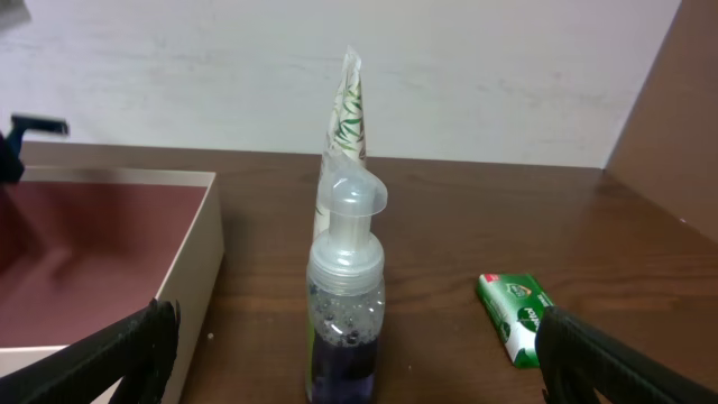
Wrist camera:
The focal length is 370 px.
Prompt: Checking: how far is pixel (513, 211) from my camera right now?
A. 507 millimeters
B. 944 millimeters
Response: A

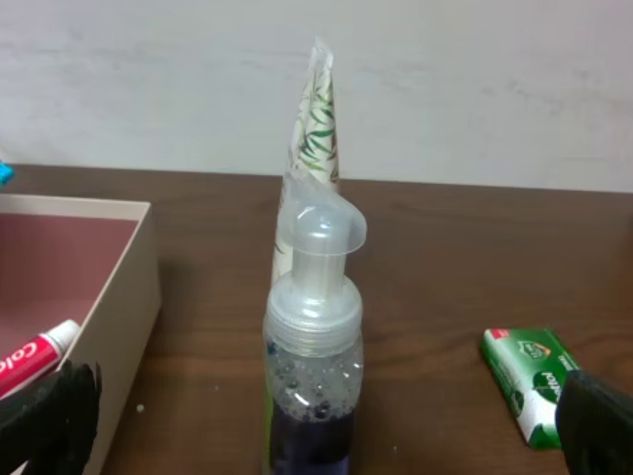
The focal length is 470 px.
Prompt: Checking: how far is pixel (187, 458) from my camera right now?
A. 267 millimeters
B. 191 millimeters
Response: A

